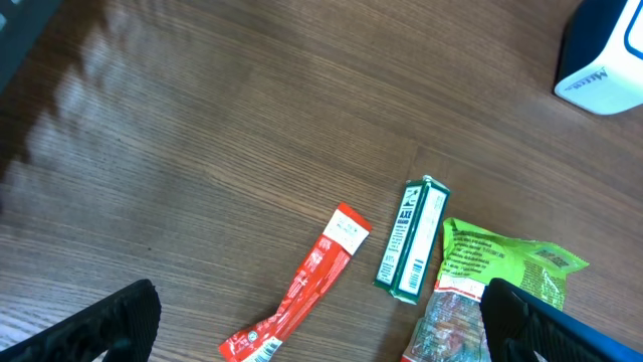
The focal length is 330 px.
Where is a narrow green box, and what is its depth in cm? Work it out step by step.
Location: (400, 277)
Endpoints: (394, 296), (433, 179)
Apparent size = √((433 - 394)² + (296 - 179)²) = 123 px
Actual size ≈ 9.7 cm
Distance = focal length × actual size / apparent size = 330 × 9.7 / 123 = 26.0 cm
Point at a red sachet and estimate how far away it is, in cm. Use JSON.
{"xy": [251, 346], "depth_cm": 23.8}
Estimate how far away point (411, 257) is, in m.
0.254
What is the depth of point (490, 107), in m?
0.332
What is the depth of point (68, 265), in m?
0.221
